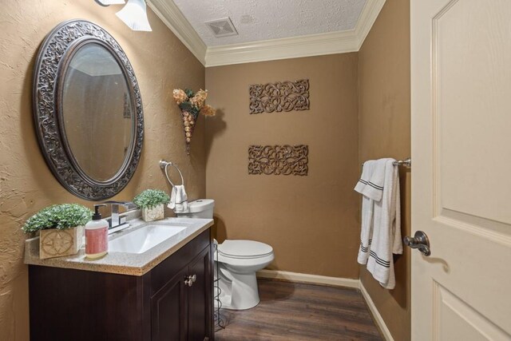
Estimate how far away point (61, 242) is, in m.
0.835
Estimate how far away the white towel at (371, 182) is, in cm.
142.7
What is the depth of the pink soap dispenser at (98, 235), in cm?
83.9
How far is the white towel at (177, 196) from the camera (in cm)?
163.5
